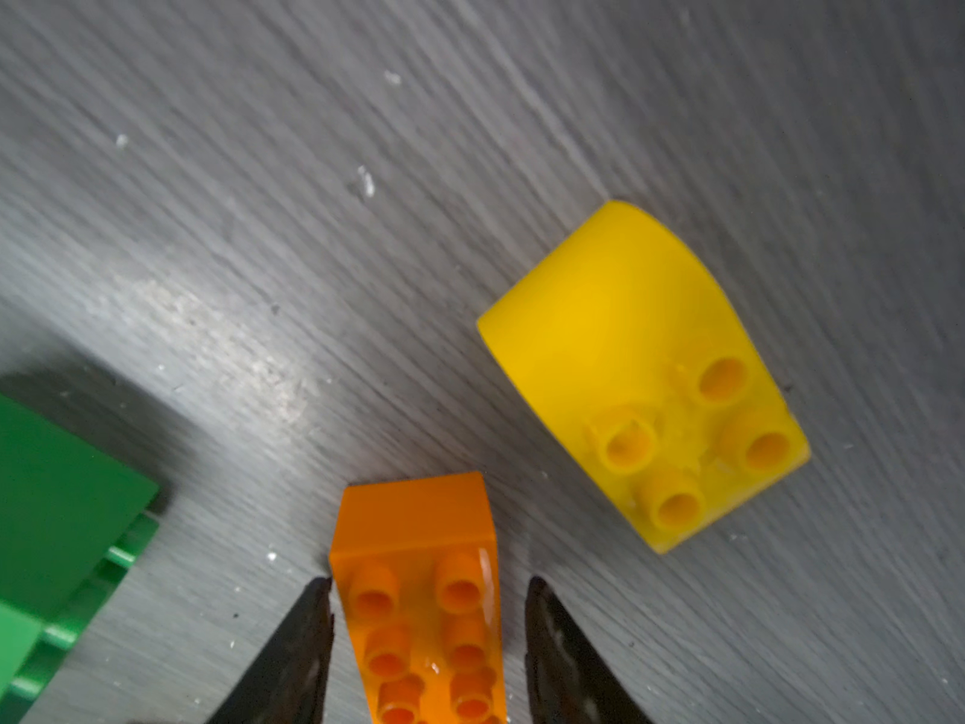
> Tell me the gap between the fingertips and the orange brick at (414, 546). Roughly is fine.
roughly 3 cm
